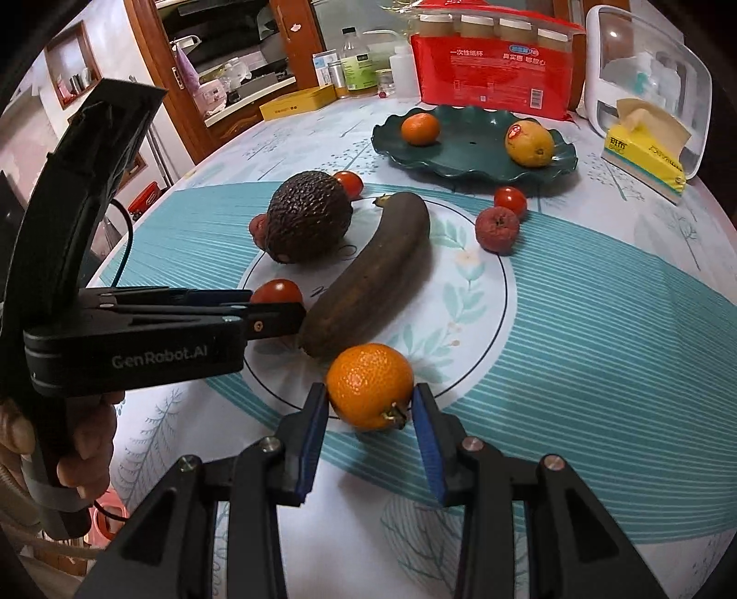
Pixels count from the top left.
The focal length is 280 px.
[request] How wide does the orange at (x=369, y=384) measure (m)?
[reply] The width of the orange at (x=369, y=384) is 0.036 metres.
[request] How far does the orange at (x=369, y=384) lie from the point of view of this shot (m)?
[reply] The orange at (x=369, y=384) appears at a camera distance of 0.107 metres.
